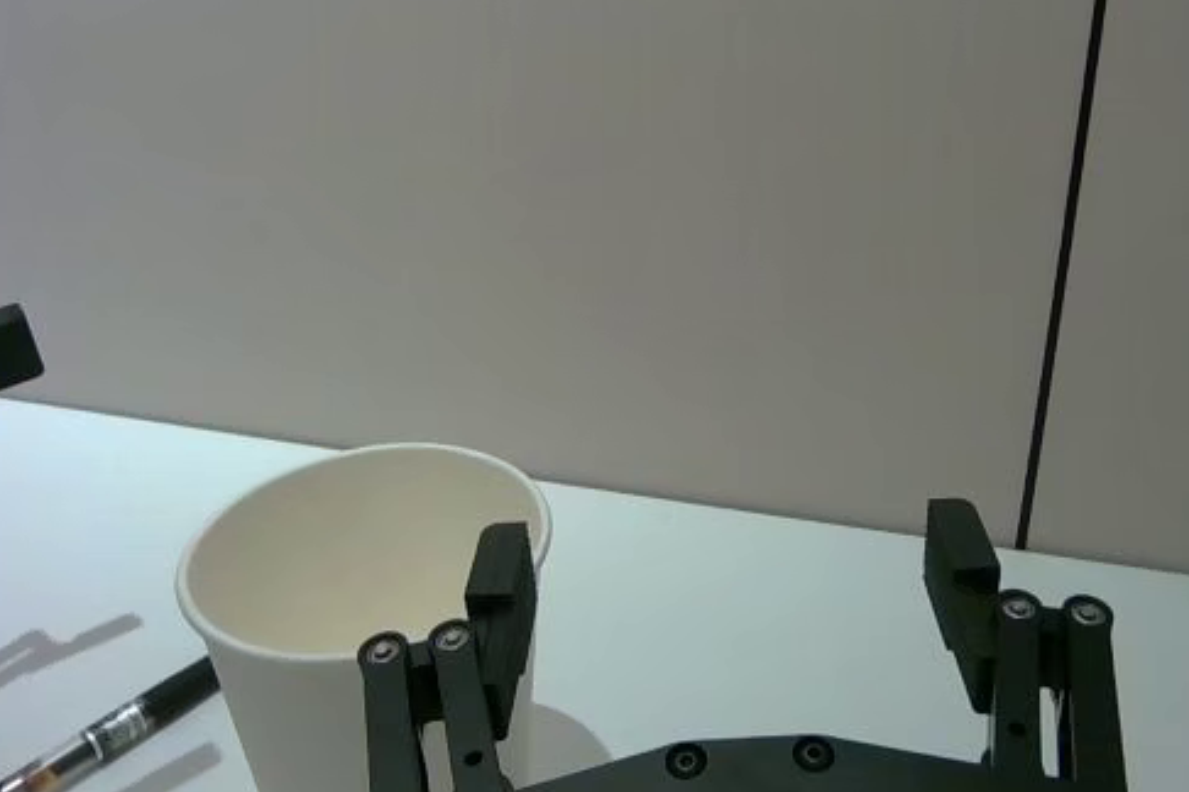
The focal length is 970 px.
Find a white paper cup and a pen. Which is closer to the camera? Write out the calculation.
White paper cup: at (346, 548), depth ≈ 27.6 cm
Pen: at (182, 693), depth ≈ 33.0 cm
Depths: 27.6 < 33.0
Closer: white paper cup
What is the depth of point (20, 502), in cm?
43.2
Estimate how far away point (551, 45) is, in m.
0.390
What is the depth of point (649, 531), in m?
0.429
